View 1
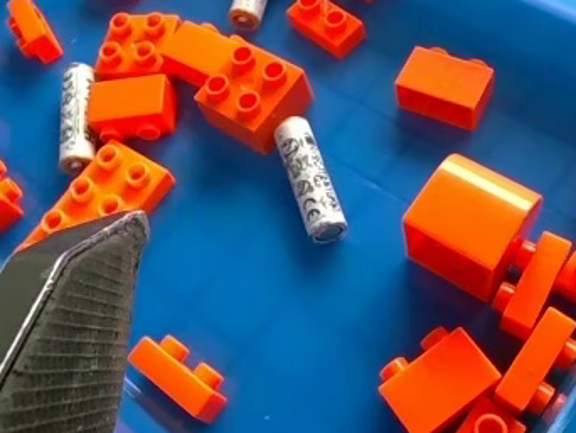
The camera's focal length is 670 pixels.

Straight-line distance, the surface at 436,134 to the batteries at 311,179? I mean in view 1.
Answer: 4.7 cm
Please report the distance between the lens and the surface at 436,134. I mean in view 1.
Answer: 22.7 cm
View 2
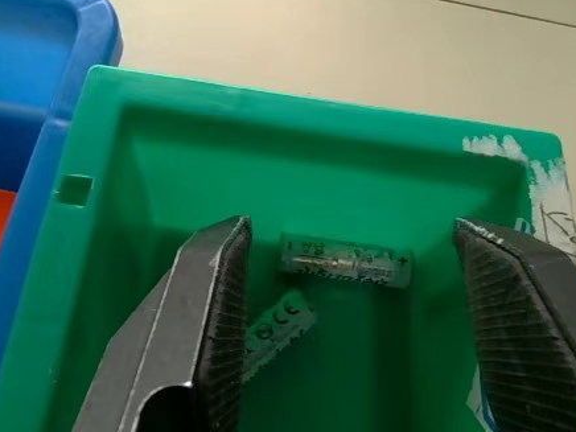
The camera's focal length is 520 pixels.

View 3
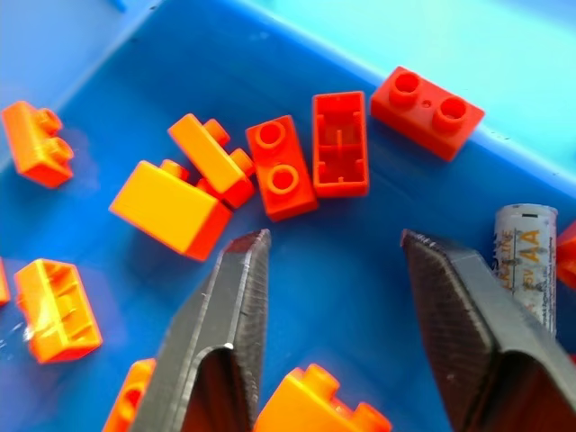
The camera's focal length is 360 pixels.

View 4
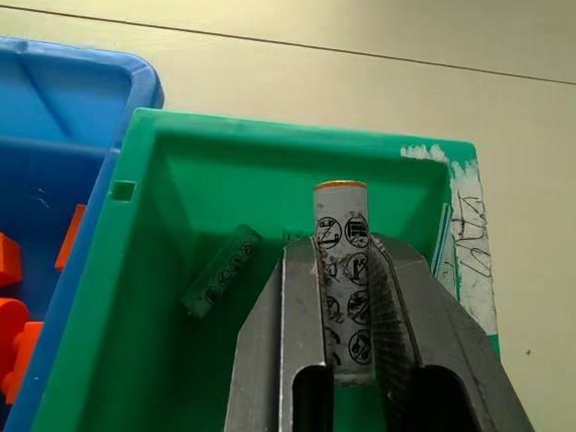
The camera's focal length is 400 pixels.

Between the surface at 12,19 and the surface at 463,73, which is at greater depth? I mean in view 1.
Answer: the surface at 12,19
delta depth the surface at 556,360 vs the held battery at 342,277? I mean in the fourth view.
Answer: 9.3 cm
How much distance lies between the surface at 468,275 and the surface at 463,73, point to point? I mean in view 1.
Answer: 7.3 cm
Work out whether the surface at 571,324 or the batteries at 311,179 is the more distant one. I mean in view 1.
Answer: the batteries at 311,179
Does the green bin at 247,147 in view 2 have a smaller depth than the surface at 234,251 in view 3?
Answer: no
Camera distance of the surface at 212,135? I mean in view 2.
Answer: 12.7 cm
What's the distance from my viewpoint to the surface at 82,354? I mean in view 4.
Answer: 9.9 cm
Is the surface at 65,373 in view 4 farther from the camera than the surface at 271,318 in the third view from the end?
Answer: no
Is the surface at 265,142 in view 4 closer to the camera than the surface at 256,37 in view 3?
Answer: yes
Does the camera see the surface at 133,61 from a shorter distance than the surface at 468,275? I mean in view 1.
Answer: no
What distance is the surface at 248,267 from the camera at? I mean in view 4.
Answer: 18.7 cm
